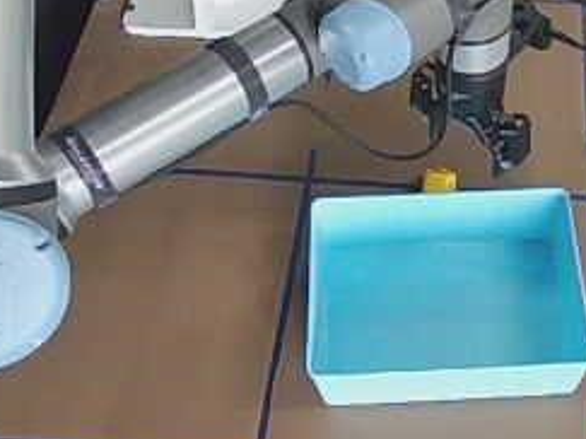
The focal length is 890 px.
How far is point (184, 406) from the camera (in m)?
1.061
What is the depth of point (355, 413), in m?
1.058
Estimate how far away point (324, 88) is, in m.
1.355
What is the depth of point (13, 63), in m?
0.594
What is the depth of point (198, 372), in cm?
108.6
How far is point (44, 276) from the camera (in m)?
0.602
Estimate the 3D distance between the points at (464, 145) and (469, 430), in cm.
43.2
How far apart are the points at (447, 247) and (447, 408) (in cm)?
22.6
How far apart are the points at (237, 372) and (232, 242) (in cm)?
19.1
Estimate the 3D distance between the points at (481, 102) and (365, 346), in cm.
35.4
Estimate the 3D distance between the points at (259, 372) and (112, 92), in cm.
53.1
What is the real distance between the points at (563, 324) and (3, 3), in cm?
75.0
